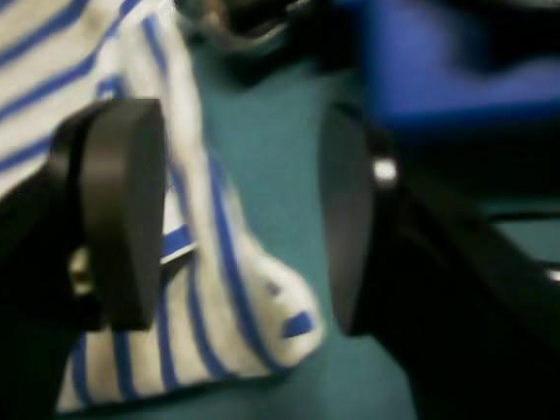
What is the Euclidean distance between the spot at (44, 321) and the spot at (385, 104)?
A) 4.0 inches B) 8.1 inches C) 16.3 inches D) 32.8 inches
A

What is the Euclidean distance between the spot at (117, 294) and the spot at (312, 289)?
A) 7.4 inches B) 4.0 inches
B

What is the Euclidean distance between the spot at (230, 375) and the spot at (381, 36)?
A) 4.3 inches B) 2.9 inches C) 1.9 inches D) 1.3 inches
A

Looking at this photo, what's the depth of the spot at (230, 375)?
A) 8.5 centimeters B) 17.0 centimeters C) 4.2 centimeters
B

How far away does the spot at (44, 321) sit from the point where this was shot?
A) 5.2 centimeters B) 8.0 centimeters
B

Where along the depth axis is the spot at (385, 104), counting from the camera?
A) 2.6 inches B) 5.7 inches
B

